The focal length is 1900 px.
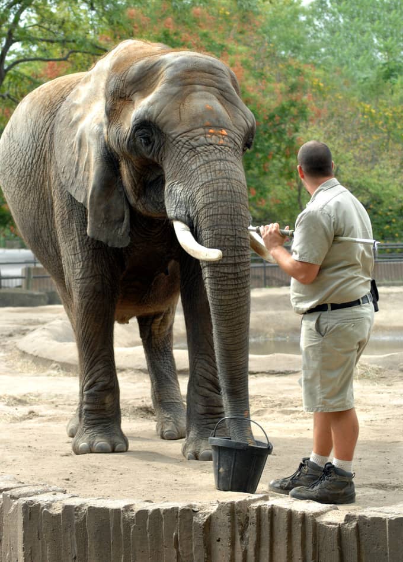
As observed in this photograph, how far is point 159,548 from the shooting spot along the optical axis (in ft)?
27.4

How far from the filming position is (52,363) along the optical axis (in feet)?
79.5

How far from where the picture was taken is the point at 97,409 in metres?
13.8

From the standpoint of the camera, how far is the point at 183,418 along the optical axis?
1583 centimetres

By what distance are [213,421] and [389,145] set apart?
53926 millimetres

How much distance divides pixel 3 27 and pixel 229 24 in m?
14.1

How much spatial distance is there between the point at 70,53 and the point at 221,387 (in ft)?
102

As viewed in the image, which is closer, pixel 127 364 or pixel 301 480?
pixel 301 480

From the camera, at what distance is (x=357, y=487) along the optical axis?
11.2 m

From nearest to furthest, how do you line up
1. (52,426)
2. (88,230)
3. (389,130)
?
(88,230) → (52,426) → (389,130)

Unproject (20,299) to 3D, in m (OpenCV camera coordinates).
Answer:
(-4.21, 0.44, 44.20)

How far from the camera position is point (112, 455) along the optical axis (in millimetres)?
13502

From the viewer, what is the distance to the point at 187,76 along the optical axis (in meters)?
11.9

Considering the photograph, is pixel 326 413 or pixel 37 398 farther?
pixel 37 398

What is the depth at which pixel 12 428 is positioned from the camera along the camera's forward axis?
1588 cm

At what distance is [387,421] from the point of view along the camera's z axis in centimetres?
1583

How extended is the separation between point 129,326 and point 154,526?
77.9 feet

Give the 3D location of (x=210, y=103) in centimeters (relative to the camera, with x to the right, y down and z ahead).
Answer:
(5, -108, 1157)

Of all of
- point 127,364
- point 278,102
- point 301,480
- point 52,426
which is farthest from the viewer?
point 278,102

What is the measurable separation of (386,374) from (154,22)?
73.4ft

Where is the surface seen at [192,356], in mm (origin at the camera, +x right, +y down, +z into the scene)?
(-66, 537, 13585)

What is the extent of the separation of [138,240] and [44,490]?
457cm

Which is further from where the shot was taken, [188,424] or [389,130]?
[389,130]
